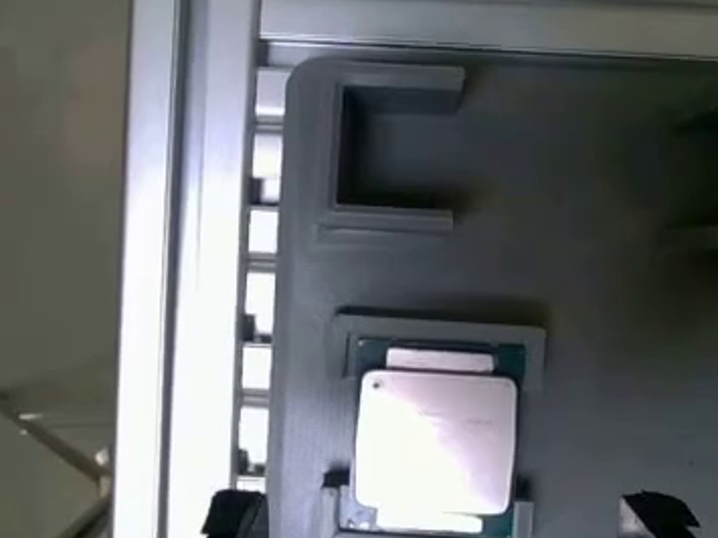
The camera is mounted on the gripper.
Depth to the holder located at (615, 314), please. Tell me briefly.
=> Somewhere near 22.0cm.
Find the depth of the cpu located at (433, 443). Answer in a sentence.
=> It's roughly 20.9cm from the lens.
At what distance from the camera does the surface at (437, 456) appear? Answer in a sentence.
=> The camera is 20.9cm from the surface at (437, 456).
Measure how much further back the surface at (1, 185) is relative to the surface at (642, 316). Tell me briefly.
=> Close to 89.8cm.
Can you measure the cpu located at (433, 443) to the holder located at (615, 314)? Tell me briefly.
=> About 6.2cm.
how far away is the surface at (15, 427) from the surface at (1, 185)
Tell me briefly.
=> 34.1cm
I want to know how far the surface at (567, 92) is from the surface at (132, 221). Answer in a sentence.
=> That's roughly 12.9cm.
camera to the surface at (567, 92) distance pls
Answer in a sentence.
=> It's about 22.0cm away.
